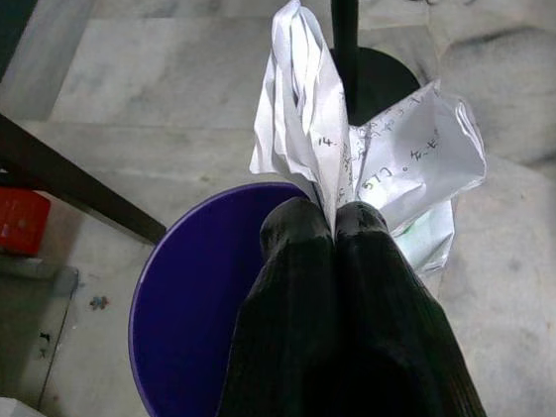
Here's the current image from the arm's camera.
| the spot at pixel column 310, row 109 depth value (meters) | 0.10 |
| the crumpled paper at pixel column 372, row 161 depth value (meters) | 0.13 |
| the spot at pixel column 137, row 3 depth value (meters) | 0.91 |
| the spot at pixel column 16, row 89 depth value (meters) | 0.90 |
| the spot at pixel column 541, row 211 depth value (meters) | 0.64 |
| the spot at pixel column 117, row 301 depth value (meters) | 0.72 |
